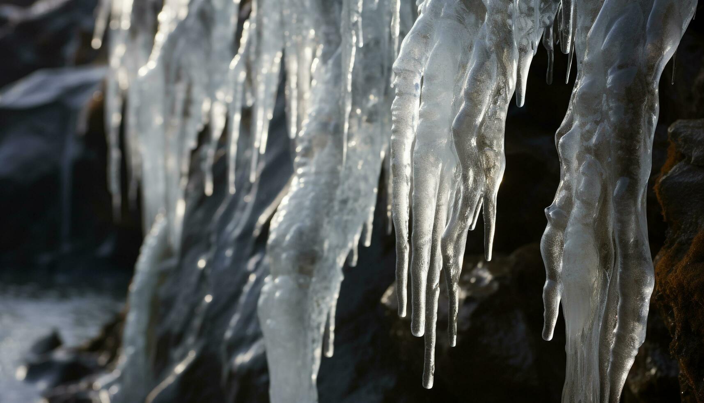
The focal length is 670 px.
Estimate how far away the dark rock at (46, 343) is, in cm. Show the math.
Edge pixels: (30, 351), (59, 333)
True size ≈ 30.4 cm
Size in pixels = √((59 − 30)² + (351 − 333)²) = 34 px
Distance from the camera = focal length × true size / size in pixels = 670 × 30.4 / 34 = 599.1 cm
